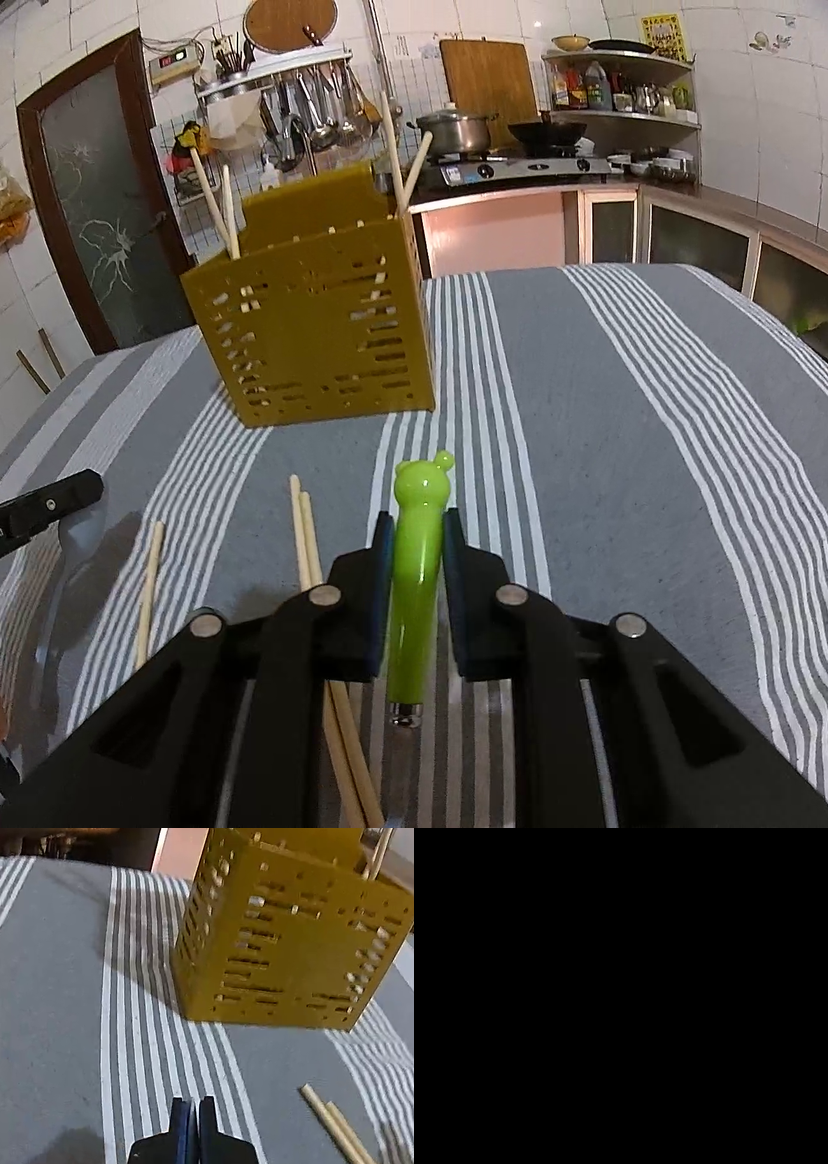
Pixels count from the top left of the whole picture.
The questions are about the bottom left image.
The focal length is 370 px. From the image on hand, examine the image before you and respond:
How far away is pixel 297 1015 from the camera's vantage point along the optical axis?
0.906ft

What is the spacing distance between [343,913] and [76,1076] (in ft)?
0.63

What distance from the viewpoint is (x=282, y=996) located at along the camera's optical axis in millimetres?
260

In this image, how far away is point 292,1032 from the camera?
27.7 centimetres

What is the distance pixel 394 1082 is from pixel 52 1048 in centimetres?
25.1

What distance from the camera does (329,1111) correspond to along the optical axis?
22.2 centimetres

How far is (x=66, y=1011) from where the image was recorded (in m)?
0.23

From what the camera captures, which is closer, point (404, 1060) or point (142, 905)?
point (404, 1060)

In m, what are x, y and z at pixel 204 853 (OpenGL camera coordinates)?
(-0.001, 0.101, -0.248)

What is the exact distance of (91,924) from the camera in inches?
12.01

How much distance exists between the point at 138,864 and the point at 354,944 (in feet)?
3.48

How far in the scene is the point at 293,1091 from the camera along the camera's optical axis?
0.759ft

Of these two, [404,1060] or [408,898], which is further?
[404,1060]

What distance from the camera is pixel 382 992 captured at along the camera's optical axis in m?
0.37

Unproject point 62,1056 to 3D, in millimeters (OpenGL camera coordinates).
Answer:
(-82, -34, -199)

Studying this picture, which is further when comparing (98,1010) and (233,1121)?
(98,1010)

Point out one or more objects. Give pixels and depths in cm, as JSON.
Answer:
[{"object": "chopsticks", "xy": [349, 1146], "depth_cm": 20.1}]

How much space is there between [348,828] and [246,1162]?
27.3 cm
